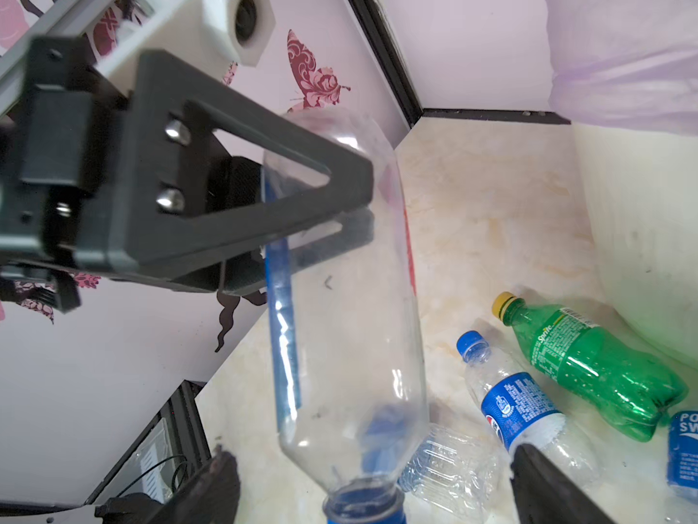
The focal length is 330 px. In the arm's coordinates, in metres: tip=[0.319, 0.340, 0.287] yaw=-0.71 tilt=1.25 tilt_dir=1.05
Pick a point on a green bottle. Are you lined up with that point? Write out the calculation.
Green bottle: at (619, 378)
Spot straight below the gripper: (400, 478)
Error right in the image: about 0.101 m
Error up in the image: about 0.087 m
Image right, in the arm's axes = (cos(yaw), sin(yaw)) = (cos(-0.71), sin(-0.71)) = (0.758, -0.652)
Image up, in the arm's axes = (-sin(yaw), cos(yaw)) = (0.652, 0.758)
Move = error right * image right + error up * image up = 0.101 * (0.758, -0.652) + 0.087 * (0.652, 0.758) = (0.133, 0.000) m
New position = tip + move = (0.319, 0.340) + (0.133, 0.000) = (0.452, 0.340) m
Length of the move = sqrt(0.133^2 + 0.000^2) = 0.133 m
Lined up (within 0.02 m)? 0.133 >= 0.02, so no
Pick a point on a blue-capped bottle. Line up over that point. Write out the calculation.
Blue-capped bottle: at (525, 418)
Spot straight below the gripper: (400, 478)
Error right in the image: about 0.027 m
Error up in the image: about 0.070 m
Image right, in the arm's axes = (cos(yaw), sin(yaw)) = (cos(-0.71), sin(-0.71)) = (0.758, -0.652)
Image up, in the arm's axes = (-sin(yaw), cos(yaw)) = (0.652, 0.758)
Move = error right * image right + error up * image up = 0.027 * (0.758, -0.652) + 0.070 * (0.652, 0.758) = (0.066, 0.035) m
New position = tip + move = (0.319, 0.340) + (0.066, 0.035) = (0.385, 0.375) m
Length of the move = sqrt(0.066^2 + 0.035^2) = 0.075 m
Lined up to begin with (within 0.02 m)? 0.075 >= 0.02, so no
